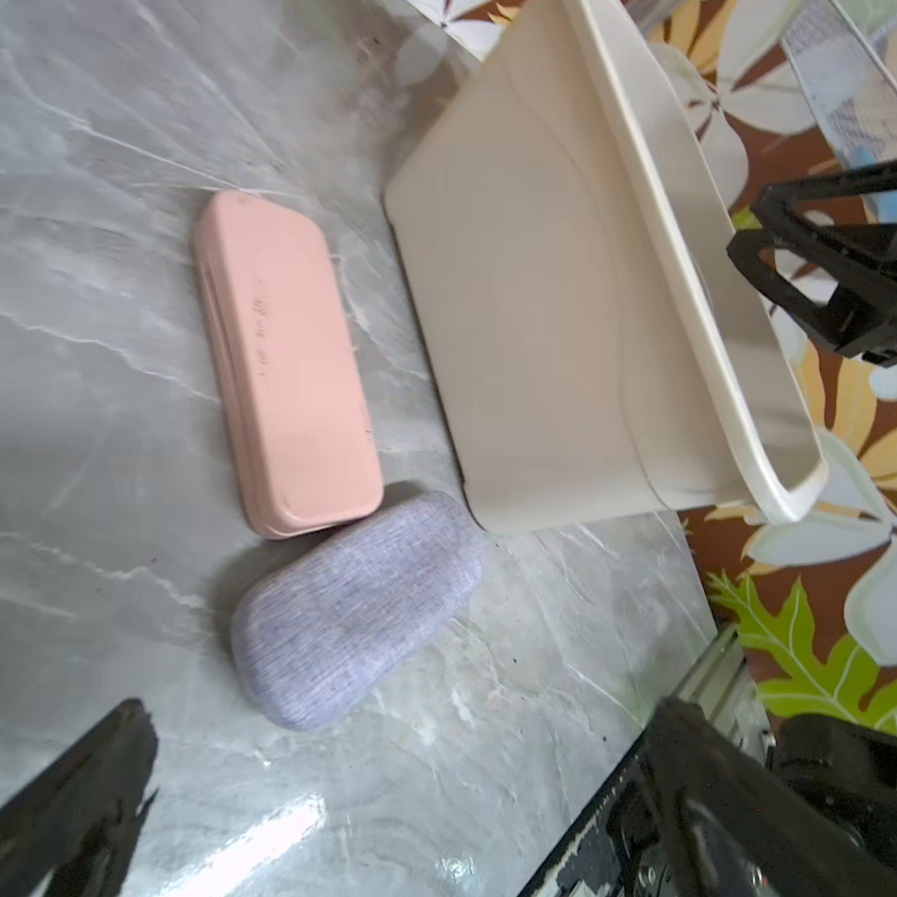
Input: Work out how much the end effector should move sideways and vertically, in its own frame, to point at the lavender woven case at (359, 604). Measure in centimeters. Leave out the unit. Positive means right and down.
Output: -1.8, 7.6
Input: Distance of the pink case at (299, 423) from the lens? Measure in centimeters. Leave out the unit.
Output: 23.5
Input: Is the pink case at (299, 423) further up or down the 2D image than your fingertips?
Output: up
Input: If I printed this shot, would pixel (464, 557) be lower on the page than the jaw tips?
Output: no
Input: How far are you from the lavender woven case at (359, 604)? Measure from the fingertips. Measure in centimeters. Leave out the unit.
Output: 13.5
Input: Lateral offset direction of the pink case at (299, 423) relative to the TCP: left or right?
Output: left
